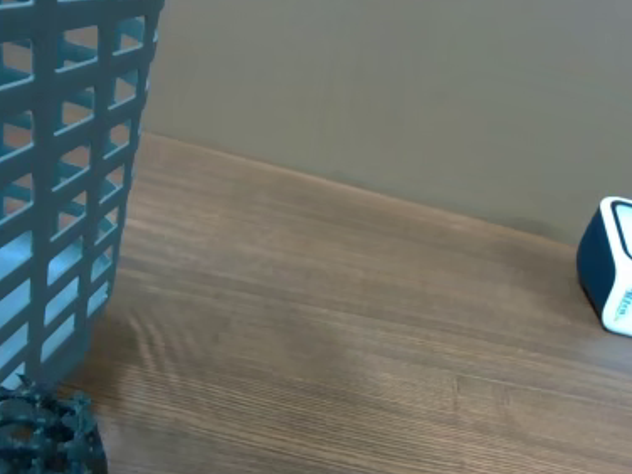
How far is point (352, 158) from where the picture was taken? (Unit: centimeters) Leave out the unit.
62.9
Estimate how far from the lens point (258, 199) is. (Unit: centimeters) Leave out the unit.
54.9
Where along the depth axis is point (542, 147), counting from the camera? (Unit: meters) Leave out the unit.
0.581
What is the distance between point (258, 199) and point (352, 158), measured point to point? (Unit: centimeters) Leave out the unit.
13.7
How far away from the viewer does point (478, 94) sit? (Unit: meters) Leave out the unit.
0.568
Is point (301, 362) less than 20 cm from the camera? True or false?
False.
